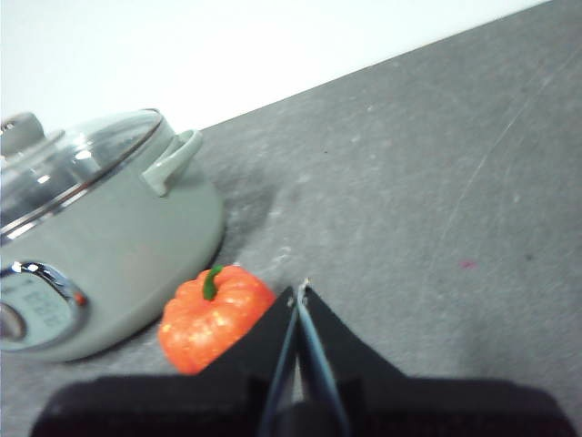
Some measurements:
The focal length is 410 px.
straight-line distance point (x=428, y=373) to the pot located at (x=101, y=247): 246 millimetres
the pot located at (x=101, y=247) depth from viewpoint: 313 millimetres
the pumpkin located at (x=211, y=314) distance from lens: 266 millimetres
